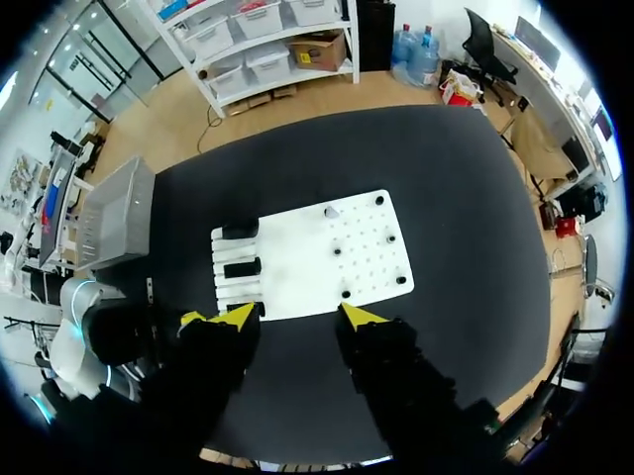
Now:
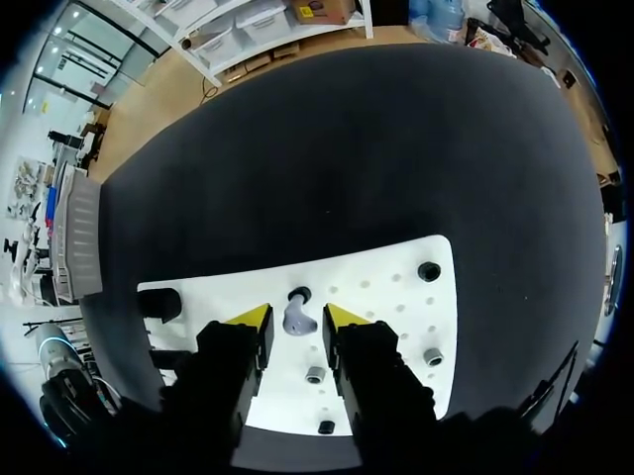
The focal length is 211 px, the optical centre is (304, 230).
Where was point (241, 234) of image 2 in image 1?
[298, 193]
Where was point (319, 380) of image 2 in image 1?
[340, 251]
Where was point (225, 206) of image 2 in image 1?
[288, 182]
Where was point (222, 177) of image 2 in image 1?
[285, 169]
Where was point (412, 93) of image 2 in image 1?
[374, 136]
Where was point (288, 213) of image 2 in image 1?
[321, 184]
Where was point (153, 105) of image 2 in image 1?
[157, 127]
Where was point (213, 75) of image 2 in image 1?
[220, 107]
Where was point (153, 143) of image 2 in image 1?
[224, 149]
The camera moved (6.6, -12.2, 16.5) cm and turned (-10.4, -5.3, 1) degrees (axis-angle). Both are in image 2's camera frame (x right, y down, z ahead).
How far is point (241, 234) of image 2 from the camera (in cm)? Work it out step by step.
Same point in image 1: (298, 193)
Lens distortion: small
Without the rotation = (298, 193) rotated by (10.4, 5.3, -1) degrees = (317, 152)
Disparity in y = 152 − 234 = -82 px
Pixels from centre = 152 − 230 = -78 px
Depth = (focal length × move down − pixels from centre × move ahead) ÷ disparity = (211 × (-12.2) − (-78) × 16.5) ÷ (-82) = (-2574.2 − (-1287)) ÷ (-82) = -1287.2 ÷ (-82) = 15.7 cm
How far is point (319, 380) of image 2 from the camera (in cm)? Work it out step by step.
Same point in image 1: (340, 251)
Lens distortion: too large to triangulate
Depth by eye ≈ 11.2 cm
